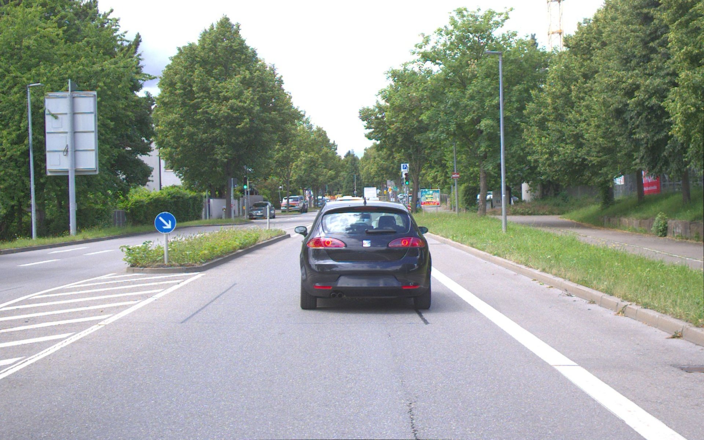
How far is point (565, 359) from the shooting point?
1141 cm

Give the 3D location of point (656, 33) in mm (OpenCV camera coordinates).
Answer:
(10268, -6067, 42057)

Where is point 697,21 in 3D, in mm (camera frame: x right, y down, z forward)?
(9672, -5371, 34945)

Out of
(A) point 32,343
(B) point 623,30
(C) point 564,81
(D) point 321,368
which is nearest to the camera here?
(D) point 321,368

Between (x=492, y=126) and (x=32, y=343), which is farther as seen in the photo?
(x=492, y=126)

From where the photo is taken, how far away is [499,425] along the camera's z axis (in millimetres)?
8217

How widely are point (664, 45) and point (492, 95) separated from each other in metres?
20.3

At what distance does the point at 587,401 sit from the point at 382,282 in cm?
648

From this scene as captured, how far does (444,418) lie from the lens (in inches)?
333

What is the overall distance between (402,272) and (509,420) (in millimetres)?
7282

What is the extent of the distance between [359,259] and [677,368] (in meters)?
5.40

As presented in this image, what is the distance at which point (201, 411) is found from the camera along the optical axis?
28.5 ft

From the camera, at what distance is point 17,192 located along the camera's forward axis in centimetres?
5512

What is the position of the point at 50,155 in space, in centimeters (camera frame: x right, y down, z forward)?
(-1336, -266, 5614)

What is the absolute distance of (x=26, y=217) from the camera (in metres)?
59.7

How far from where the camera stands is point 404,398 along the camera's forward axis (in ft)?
30.4

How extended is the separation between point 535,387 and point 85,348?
474 centimetres

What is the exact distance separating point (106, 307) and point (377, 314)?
3734mm

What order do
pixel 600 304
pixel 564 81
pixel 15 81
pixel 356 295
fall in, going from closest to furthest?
pixel 356 295 < pixel 600 304 < pixel 15 81 < pixel 564 81

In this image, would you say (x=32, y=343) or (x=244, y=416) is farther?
(x=32, y=343)

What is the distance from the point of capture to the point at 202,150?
78779 millimetres

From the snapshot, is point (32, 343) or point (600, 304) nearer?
point (32, 343)

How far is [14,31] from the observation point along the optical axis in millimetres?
55953
